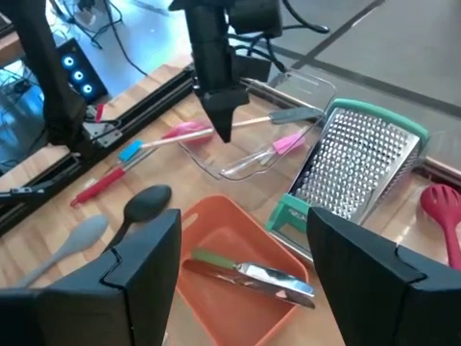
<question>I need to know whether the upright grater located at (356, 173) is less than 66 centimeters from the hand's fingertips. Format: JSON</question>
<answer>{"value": true}</answer>
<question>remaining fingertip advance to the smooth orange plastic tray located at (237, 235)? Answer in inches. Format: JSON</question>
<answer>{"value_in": 13.3}</answer>
